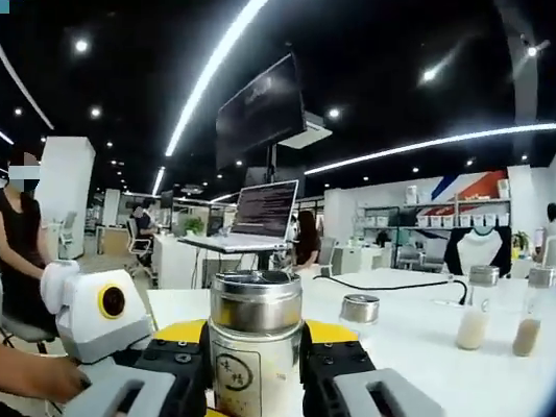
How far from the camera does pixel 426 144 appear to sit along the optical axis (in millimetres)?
3138

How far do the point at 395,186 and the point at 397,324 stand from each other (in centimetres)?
562.7

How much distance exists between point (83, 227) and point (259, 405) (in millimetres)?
5657

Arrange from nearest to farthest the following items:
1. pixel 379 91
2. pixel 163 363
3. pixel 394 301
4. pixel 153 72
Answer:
pixel 163 363
pixel 394 301
pixel 153 72
pixel 379 91

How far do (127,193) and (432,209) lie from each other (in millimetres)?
8381

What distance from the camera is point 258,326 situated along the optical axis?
0.079m

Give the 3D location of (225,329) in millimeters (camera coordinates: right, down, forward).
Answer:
(-21, 51, 80)

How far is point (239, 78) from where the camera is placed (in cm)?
267.8

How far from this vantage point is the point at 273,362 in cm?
7.7

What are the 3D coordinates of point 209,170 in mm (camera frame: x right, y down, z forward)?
(-1876, -1070, 5803)

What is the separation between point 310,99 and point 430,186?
3.647 meters

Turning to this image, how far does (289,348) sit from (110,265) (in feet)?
15.241

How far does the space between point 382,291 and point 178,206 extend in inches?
258.95

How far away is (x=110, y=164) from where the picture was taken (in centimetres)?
510.6

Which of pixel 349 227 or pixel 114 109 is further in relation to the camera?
pixel 349 227

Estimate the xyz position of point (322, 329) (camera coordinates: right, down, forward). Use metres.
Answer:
(0.022, 0.056, 0.091)

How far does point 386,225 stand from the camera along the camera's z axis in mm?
5024

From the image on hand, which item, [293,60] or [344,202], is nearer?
[293,60]

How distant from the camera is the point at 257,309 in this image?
0.264ft

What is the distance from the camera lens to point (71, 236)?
2504 mm

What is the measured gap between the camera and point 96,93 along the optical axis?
2313mm

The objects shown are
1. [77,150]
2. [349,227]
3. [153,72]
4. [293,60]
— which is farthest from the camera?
[349,227]
